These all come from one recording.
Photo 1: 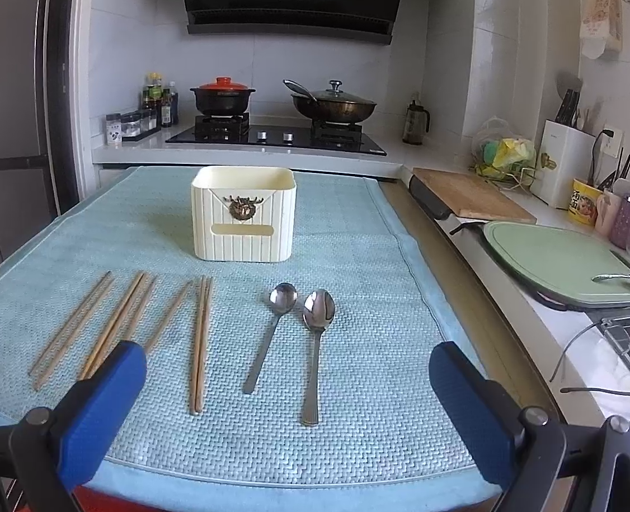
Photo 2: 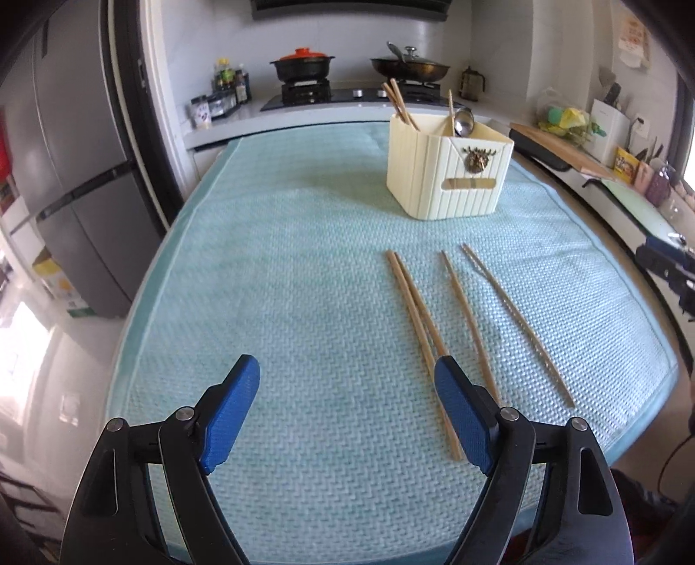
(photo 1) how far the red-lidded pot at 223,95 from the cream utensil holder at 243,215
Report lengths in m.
~0.821 meters
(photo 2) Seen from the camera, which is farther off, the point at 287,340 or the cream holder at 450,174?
The cream holder at 450,174
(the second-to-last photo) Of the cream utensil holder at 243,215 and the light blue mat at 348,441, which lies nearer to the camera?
The light blue mat
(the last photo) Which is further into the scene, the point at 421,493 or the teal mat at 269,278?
The teal mat at 269,278
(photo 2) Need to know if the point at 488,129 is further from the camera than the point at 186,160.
No
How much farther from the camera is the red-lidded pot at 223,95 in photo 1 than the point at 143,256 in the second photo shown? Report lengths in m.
0.246 meters
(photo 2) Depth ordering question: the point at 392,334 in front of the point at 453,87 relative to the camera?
Yes
